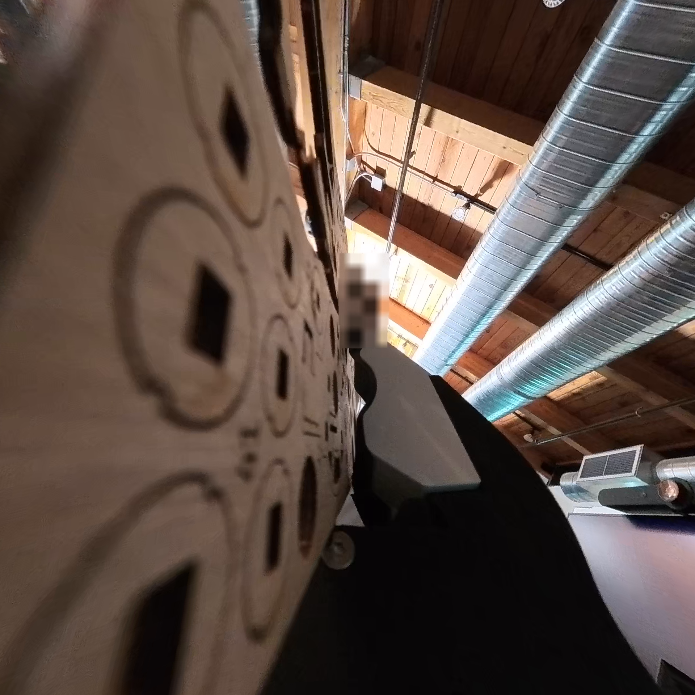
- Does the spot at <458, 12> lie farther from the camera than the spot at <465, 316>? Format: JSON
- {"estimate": false}
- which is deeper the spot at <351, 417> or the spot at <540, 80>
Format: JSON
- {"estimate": "spot at <540, 80>"}
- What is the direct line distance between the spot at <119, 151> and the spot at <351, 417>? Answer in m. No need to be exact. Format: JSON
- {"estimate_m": 0.1}
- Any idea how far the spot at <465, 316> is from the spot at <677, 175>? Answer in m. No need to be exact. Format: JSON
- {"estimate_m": 1.5}
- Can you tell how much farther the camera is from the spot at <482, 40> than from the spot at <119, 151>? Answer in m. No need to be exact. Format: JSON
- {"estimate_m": 1.8}
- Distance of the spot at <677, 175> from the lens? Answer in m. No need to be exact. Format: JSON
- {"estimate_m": 1.7}
